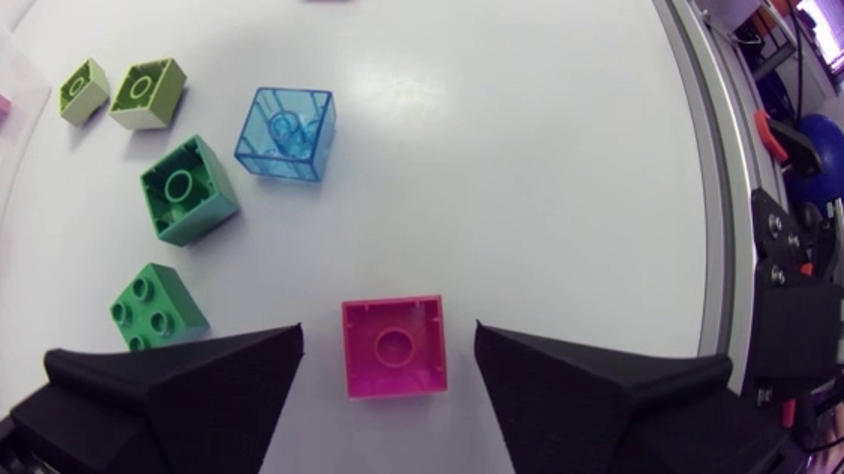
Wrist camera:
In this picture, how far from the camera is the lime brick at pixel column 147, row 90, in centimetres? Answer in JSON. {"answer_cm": 12.3}
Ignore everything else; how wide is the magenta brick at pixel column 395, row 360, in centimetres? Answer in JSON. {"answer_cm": 3.2}
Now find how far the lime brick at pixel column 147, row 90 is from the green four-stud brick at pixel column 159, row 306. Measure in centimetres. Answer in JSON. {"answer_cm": 10.5}
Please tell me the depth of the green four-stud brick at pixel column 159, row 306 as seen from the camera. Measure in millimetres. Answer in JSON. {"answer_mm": 107}
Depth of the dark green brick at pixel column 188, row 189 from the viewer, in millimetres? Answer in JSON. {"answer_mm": 113}
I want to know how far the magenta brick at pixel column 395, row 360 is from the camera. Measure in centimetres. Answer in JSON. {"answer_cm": 10.5}
